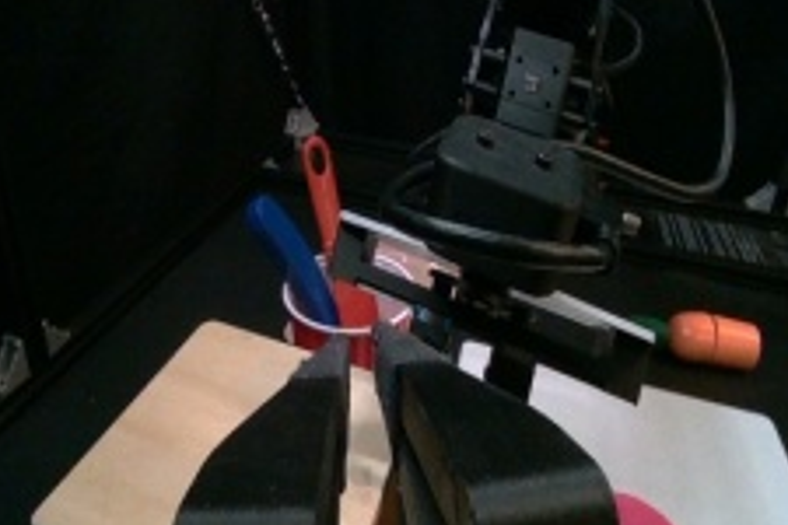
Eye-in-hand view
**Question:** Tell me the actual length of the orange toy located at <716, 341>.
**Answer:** Around 8 centimetres

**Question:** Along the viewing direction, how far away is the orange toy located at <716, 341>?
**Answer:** Around 50 centimetres

